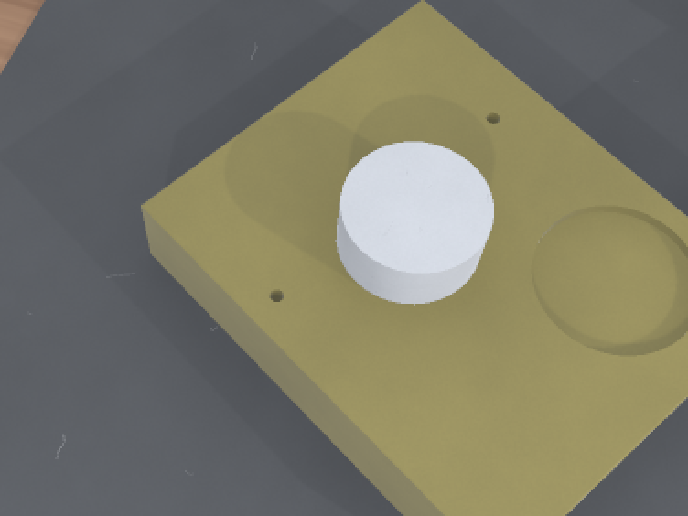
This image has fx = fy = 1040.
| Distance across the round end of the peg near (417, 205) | 44 millimetres |
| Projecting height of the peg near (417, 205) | 19 millimetres |
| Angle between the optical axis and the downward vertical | 29° |
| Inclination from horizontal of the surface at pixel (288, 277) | 0° |
